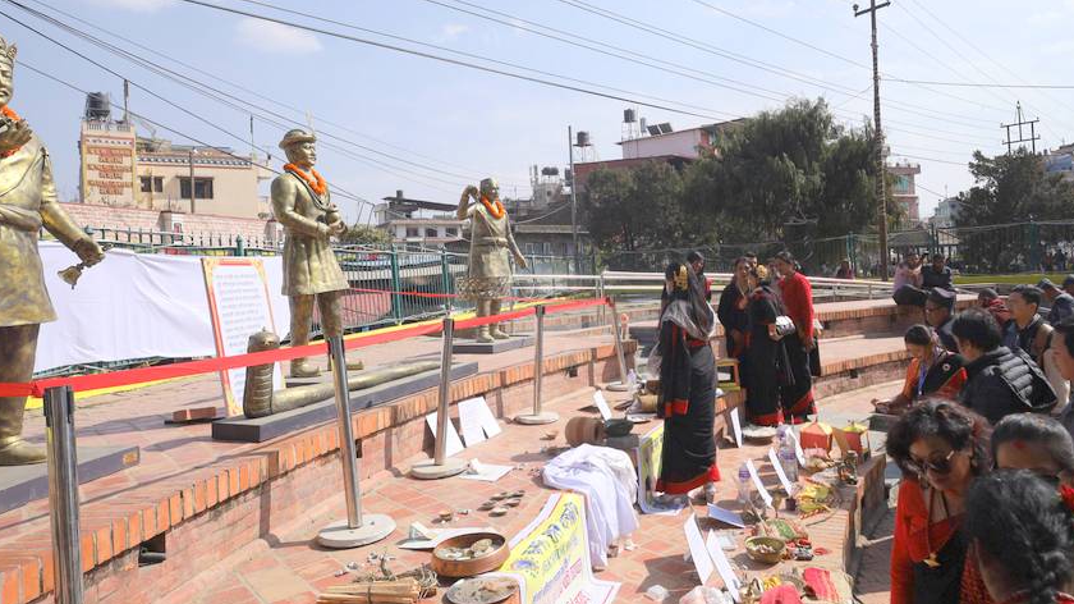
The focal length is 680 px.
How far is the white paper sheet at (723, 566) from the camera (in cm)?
349.4
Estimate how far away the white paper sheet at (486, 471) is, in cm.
472.3
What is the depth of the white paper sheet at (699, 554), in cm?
343.8
